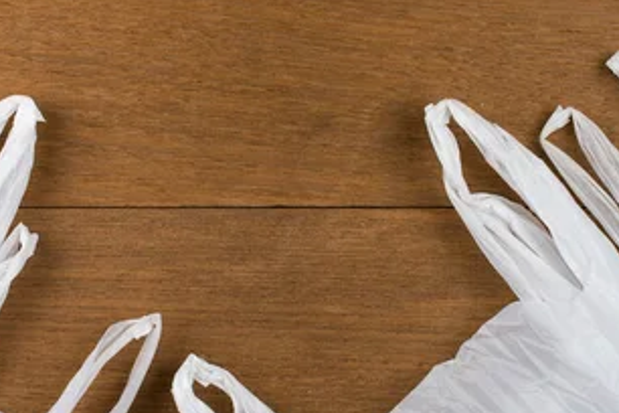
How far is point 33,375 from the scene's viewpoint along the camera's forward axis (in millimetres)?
535

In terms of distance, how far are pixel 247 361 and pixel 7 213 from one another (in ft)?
0.49

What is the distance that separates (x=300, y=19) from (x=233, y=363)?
0.63 ft

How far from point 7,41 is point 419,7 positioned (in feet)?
0.75

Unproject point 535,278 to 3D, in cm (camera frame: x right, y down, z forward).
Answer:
(11, 4, 51)

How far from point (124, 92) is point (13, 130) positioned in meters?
0.06

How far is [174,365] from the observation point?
536 mm

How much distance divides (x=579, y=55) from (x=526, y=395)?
0.19 m

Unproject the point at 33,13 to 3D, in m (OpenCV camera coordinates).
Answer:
(-0.15, -0.11, 0.54)

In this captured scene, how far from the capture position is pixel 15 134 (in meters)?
0.53

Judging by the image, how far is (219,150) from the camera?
1.79 feet

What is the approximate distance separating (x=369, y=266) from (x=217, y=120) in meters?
0.11

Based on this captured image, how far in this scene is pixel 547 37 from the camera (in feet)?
1.83

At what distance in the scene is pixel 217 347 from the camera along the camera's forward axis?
541 millimetres

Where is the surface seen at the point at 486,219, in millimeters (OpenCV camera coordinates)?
(93, 7, 529)

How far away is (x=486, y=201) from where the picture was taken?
1.74 feet

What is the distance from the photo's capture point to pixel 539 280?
0.51 metres

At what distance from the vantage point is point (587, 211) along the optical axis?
0.56m
